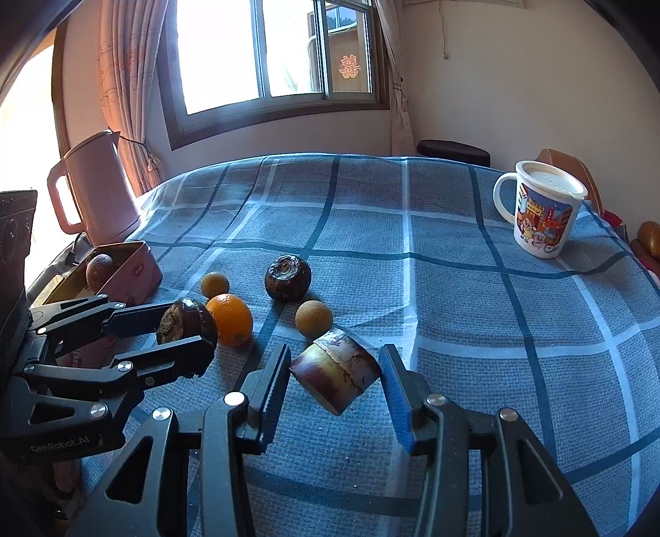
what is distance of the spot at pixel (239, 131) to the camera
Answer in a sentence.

The z-distance from the camera to the spot at pixel (239, 131) is 1113 millimetres.

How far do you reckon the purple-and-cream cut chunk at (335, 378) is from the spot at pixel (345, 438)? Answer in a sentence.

The straight-line distance between the purple-and-cream cut chunk at (335, 378) and the spot at pixel (345, 438) is 51 millimetres.

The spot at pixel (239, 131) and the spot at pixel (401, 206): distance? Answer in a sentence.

The spot at pixel (239, 131) and the spot at pixel (401, 206) sit about 1221 millimetres from each other.

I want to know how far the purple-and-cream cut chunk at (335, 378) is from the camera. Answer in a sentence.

From the viewpoint of this photo, the purple-and-cream cut chunk at (335, 378) is 99 millimetres away.

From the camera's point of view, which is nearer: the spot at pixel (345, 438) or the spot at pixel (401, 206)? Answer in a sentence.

Out of the spot at pixel (345, 438) and the spot at pixel (401, 206), closest to the camera is the spot at pixel (345, 438).

